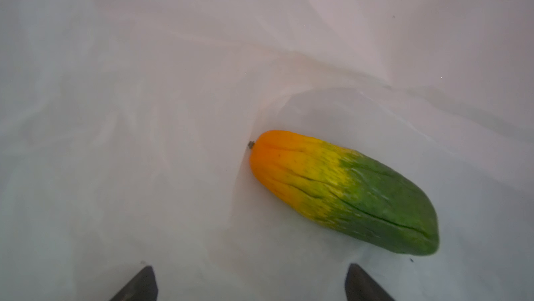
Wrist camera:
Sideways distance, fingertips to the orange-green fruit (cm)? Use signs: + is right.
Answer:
+5.5
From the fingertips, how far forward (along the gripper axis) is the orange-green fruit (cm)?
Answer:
4.8
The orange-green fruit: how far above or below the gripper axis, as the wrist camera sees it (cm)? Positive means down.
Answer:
-1.0
